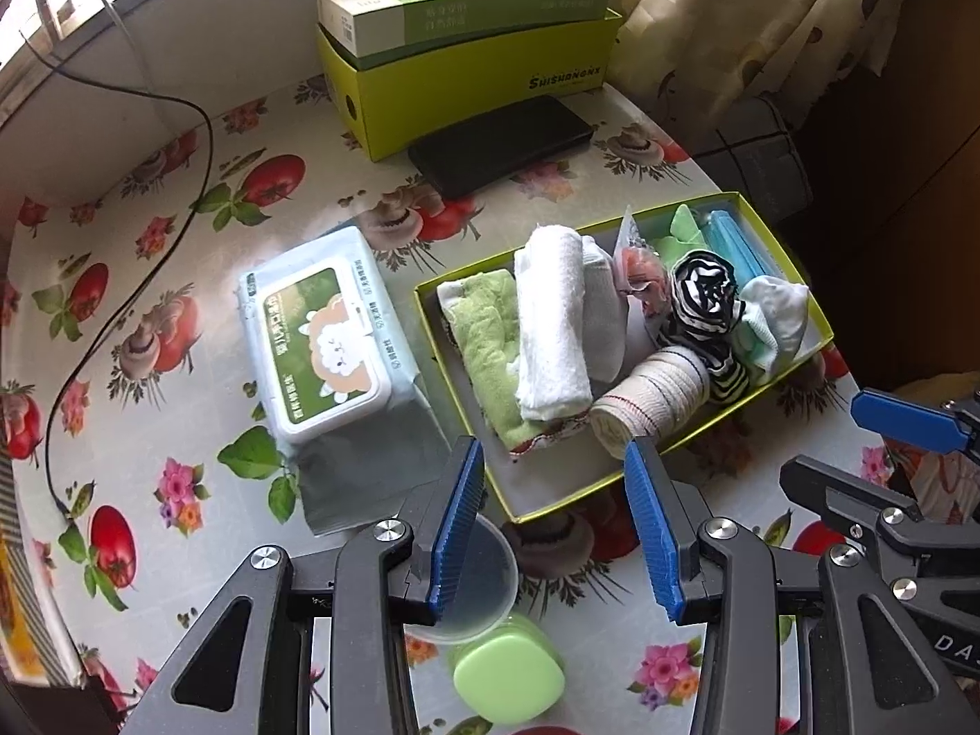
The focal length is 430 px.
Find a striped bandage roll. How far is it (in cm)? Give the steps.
Position in the image: (654, 392)
Edges: (628, 375), (678, 432)
Span in the image = √((678 - 628)² + (432 - 375)²) = 76 px
True span ≈ 4.5 cm
Depth = focal length · true span / span in the image = 430 · 4.5 / 76 = 25.5 cm
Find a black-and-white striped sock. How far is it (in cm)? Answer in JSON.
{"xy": [706, 297], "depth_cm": 25.4}
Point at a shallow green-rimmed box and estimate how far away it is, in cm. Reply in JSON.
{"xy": [457, 338], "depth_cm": 24.4}
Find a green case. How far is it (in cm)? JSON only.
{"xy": [509, 672], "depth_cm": 15.4}
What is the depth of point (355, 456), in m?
0.194
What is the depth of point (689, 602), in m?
0.066
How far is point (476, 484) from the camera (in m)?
0.111
